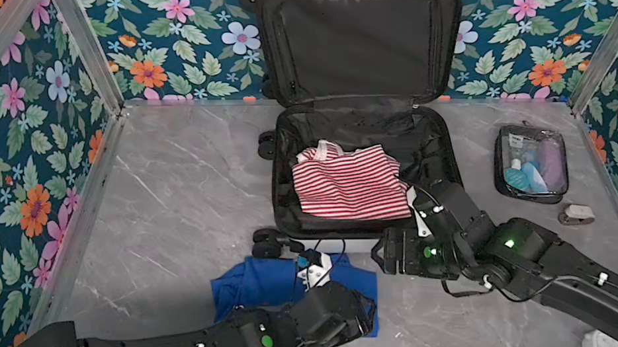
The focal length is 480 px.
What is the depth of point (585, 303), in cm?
49.1
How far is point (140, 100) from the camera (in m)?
1.25
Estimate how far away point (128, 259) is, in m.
0.95
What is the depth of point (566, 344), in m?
0.85
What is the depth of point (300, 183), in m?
1.00
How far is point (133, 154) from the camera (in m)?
1.13
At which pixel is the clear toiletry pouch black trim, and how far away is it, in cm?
(530, 162), 109.5 cm
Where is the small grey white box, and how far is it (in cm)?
(574, 214), 97.6 cm
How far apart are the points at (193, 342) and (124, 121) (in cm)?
82.5
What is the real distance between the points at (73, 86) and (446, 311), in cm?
92.2
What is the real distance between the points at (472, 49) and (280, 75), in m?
0.46
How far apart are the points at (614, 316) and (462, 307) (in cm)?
44.3
